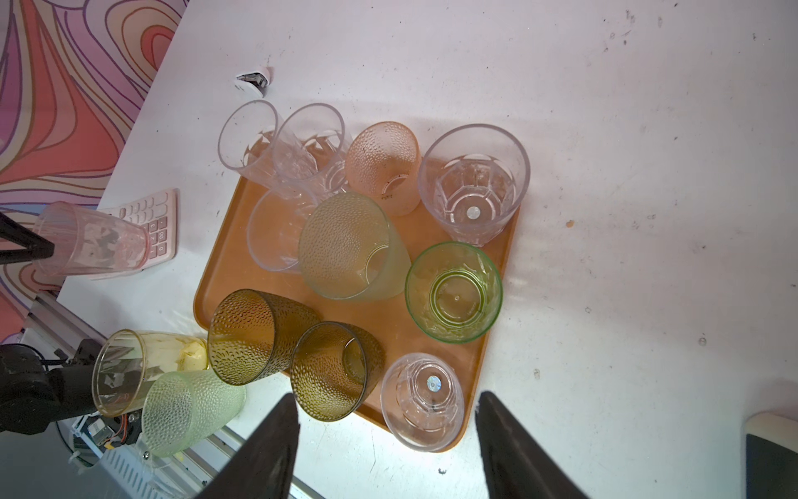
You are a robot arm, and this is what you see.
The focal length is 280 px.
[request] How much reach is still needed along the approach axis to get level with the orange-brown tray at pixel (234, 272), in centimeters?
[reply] 27.6 centimeters in the pointing direction.
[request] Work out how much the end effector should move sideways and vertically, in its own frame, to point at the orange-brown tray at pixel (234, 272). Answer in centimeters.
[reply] Move the gripper 20.3 centimeters to the left and 11.9 centimeters down.
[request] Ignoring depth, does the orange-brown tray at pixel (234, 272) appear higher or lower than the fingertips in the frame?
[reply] In the frame, the orange-brown tray at pixel (234, 272) appears higher than the fingertips.
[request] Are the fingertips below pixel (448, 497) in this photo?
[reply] No.
